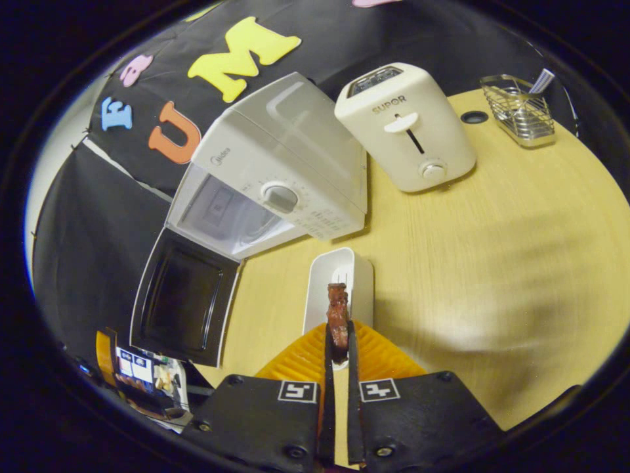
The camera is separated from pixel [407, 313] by 19.6 centimeters.
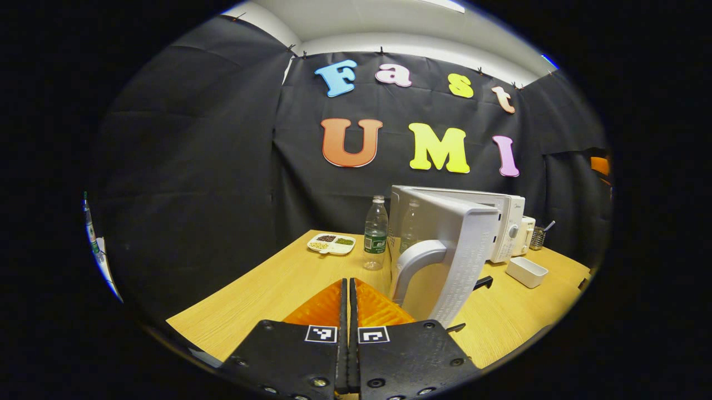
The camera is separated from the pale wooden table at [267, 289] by 30.5 centimeters.
